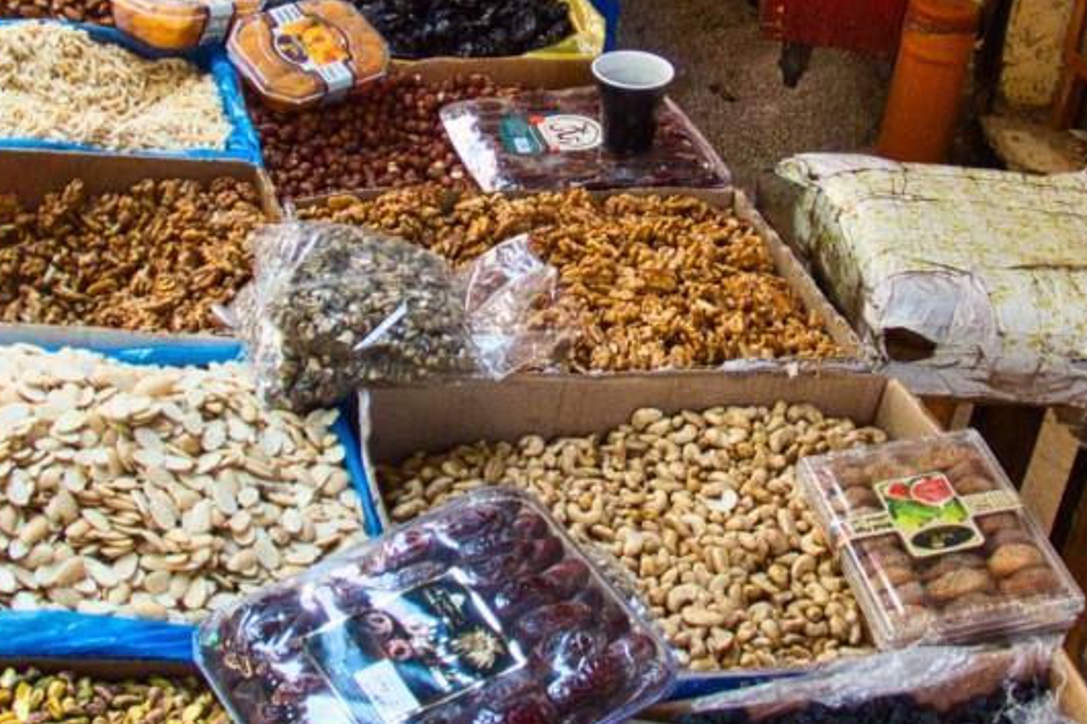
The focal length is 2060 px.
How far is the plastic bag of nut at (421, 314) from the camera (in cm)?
231.2
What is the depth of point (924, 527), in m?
2.184
